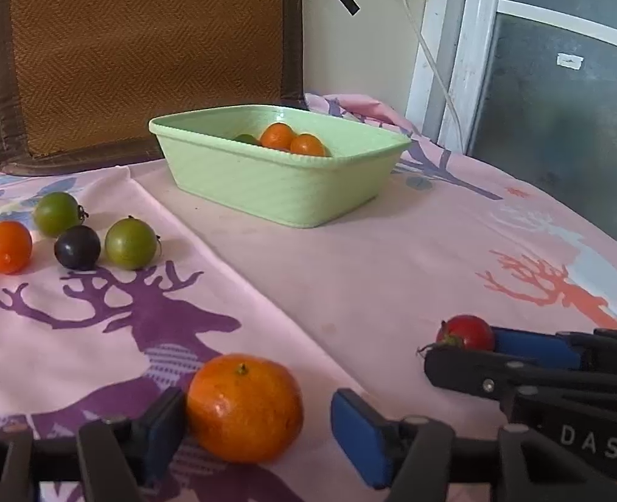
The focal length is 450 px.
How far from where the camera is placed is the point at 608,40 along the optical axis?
463mm

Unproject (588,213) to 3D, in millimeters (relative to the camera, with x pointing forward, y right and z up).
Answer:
(573, 411, 63)

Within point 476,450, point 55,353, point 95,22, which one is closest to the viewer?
point 476,450

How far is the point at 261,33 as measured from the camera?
514 millimetres

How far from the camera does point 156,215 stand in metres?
0.293

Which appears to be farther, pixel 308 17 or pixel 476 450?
pixel 308 17

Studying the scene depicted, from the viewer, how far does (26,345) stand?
16.6cm

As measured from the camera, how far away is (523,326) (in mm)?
248

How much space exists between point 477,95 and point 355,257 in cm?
51.4

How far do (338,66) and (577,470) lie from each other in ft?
2.131

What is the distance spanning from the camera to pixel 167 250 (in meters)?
0.255

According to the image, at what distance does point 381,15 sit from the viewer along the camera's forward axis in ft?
2.091

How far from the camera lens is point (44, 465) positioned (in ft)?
0.259

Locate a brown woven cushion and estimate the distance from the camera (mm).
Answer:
[139, 15], 425 mm

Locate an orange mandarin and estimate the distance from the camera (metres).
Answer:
(246, 409), 0.129 metres

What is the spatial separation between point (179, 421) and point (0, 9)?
0.454m

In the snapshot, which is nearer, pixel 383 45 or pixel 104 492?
pixel 104 492

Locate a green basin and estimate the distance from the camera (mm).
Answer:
(279,167), 273 mm

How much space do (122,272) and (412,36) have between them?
0.659 m

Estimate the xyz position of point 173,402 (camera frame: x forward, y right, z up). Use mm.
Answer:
(127, -40, -45)
